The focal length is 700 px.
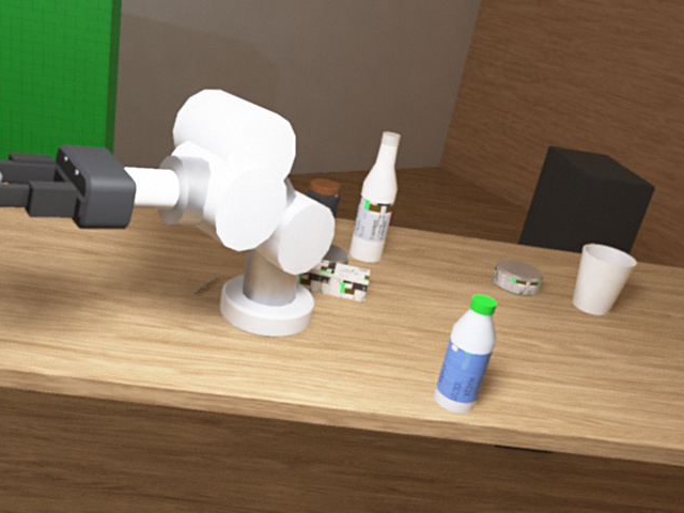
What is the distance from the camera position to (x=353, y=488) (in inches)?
82.67

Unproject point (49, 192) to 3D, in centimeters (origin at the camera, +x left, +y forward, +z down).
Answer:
(27.8, 65.1, -6.1)

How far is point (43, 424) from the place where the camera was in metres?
2.08

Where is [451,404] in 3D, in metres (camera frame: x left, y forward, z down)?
(-0.138, 0.894, 0.187)

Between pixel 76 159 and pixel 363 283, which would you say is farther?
pixel 363 283

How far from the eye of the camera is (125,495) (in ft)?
6.21

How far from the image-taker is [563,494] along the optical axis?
227.4cm

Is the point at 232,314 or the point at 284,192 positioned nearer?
the point at 284,192

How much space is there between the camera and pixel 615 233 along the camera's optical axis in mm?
2120

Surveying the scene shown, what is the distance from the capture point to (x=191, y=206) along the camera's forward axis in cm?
76.4

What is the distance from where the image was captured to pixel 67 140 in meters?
2.67

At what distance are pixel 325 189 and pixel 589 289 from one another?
492 mm

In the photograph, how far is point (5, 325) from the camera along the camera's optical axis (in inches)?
34.44

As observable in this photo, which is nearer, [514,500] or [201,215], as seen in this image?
[201,215]

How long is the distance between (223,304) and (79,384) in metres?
0.24

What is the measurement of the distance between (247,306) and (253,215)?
8.11 inches

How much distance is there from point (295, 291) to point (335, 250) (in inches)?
8.62
